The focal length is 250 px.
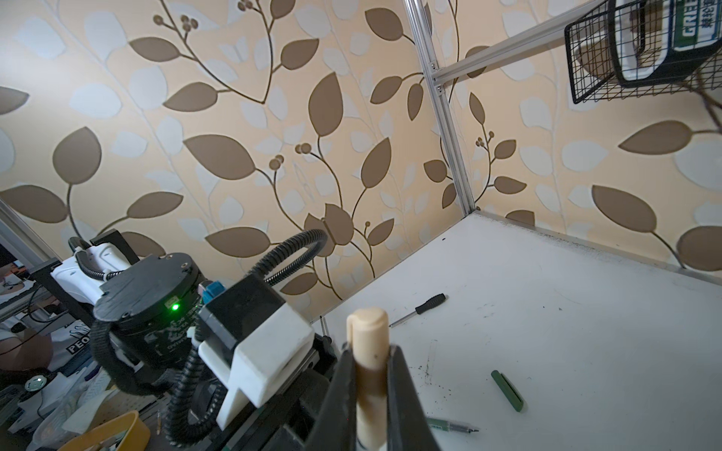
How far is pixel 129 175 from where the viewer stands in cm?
56.4

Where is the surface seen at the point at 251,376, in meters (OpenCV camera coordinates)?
(-0.050, 0.063, 0.107)

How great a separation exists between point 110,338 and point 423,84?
2.720ft

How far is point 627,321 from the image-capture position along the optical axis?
15.75 inches

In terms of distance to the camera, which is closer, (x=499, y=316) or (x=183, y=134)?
(x=499, y=316)

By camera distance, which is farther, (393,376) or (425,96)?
(425,96)

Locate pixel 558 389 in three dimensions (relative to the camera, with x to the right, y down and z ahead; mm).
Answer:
(271, 231, 363)

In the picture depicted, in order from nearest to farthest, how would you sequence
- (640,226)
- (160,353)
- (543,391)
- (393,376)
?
(393,376) < (160,353) < (543,391) < (640,226)

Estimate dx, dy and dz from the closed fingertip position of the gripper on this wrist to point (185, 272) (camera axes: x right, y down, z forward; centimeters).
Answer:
(-12.9, -1.5, 8.3)

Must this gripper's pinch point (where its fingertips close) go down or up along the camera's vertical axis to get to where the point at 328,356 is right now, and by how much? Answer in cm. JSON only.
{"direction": "down", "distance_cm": 5.3}

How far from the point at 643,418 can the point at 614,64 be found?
397mm

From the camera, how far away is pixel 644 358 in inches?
13.91

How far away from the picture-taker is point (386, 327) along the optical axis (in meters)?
0.089

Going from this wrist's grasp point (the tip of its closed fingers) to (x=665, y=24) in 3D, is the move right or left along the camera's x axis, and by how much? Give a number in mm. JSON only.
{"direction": "right", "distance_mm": 281}

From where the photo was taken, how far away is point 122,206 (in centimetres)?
57.1

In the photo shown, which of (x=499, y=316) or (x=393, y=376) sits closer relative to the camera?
(x=393, y=376)

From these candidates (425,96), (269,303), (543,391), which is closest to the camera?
(269,303)

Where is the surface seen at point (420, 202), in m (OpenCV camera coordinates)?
(0.170, -0.052, 0.856)

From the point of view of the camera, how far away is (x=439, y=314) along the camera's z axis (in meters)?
0.561

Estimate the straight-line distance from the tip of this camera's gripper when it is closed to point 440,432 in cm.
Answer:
39.6

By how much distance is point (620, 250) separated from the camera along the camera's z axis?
51.9 centimetres

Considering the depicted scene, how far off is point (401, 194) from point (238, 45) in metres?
0.562

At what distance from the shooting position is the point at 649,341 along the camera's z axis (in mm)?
367

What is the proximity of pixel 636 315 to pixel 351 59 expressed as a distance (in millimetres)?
775

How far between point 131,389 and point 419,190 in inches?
30.44

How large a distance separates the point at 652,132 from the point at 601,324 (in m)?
0.300

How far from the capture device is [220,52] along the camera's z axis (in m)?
0.575
